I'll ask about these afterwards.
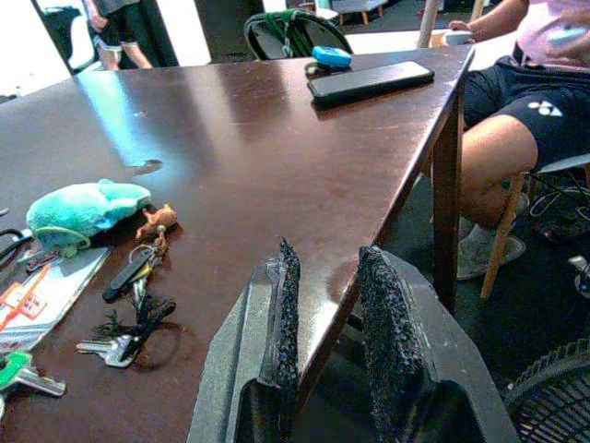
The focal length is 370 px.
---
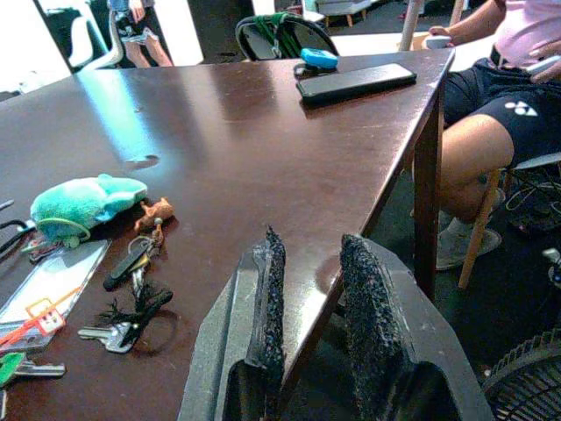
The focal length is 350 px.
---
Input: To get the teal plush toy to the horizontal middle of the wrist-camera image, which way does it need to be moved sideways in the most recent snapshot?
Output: right
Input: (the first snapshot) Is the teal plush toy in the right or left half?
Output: left
